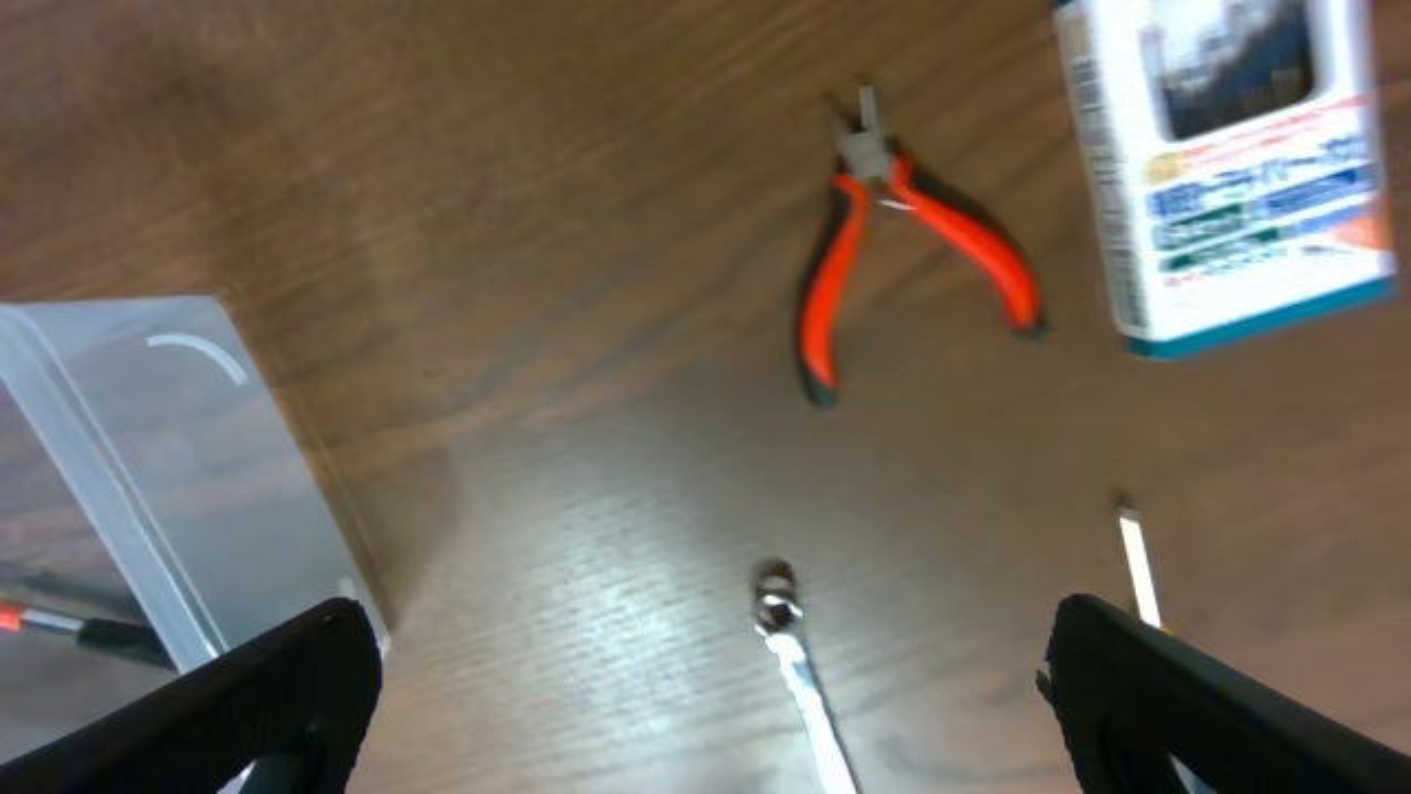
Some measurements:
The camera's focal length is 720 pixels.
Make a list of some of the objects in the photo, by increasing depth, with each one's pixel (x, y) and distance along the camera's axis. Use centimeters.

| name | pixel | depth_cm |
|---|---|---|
| white blue box | [1233, 148] | 22.5 |
| red pliers | [869, 159] | 24.2 |
| clear plastic container | [148, 464] | 29.1 |
| silver metal wrench | [777, 609] | 29.2 |
| black orange tool | [135, 642] | 30.5 |

